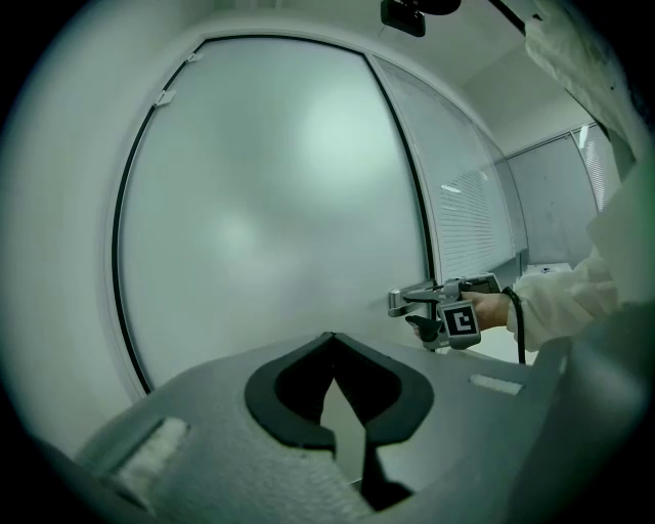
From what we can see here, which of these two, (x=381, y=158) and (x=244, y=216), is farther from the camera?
(x=381, y=158)

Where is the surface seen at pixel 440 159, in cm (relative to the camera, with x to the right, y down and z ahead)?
(50.2, -45.0, 52.9)

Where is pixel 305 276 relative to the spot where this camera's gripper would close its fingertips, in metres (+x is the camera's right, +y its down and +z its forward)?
(-0.059, -0.015, 0.228)

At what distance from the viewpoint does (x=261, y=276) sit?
12.15 inches

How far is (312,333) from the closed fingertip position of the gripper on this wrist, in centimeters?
25.7

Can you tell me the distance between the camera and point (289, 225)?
1.090 feet

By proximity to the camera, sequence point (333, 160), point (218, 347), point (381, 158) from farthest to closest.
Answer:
point (381, 158) → point (333, 160) → point (218, 347)

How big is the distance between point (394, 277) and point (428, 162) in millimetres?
489

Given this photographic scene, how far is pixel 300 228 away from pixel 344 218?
113mm

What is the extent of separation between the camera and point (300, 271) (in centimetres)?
33.5

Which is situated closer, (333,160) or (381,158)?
(333,160)

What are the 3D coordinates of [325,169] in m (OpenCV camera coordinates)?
(-0.007, -0.234, 0.367)

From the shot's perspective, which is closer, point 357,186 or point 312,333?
point 312,333

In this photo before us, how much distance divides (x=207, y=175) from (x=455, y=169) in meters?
0.993

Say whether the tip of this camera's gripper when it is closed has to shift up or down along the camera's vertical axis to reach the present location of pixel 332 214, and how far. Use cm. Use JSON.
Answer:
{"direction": "up", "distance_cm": 16.3}

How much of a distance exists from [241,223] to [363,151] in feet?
1.319

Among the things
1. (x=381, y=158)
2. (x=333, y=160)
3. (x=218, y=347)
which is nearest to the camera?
(x=218, y=347)

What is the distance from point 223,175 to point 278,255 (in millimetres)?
230

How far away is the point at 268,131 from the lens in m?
0.323

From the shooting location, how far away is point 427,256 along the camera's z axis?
1.512ft

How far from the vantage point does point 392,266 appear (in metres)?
0.415

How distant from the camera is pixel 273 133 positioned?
327 mm

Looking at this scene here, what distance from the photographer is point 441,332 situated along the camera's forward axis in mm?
215

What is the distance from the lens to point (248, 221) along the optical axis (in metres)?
0.305

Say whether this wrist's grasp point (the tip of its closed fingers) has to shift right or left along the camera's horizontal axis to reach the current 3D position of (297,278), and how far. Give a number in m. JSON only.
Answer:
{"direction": "left", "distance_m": 0.076}

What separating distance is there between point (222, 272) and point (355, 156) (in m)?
0.460

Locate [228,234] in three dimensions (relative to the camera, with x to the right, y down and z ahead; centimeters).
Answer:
(-21.0, -5.2, 29.1)
